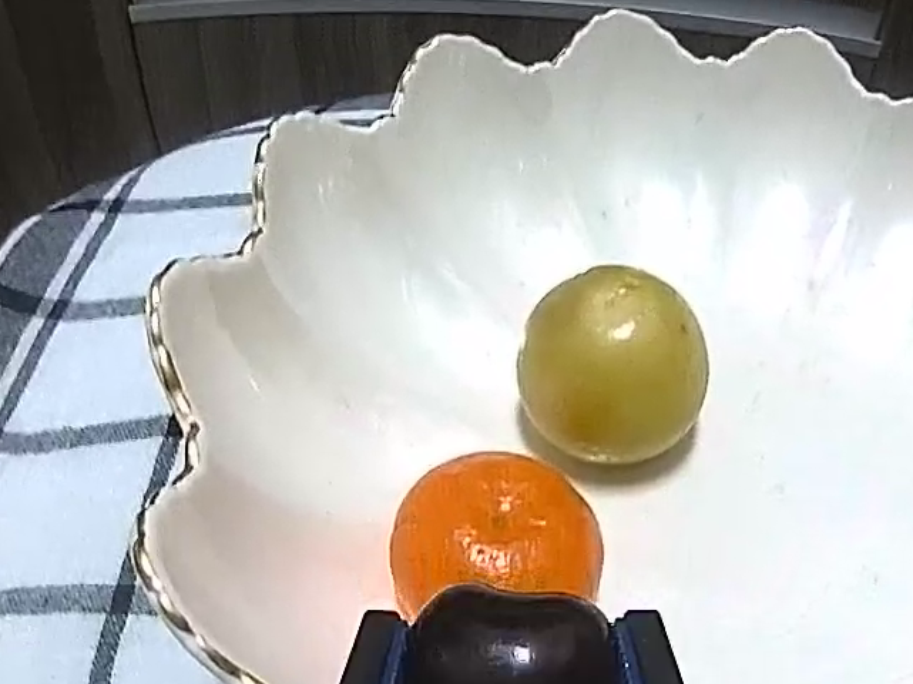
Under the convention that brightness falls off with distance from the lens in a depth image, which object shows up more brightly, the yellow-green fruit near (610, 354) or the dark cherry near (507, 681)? the dark cherry
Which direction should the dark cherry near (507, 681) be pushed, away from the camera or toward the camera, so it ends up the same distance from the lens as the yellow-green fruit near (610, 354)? away from the camera
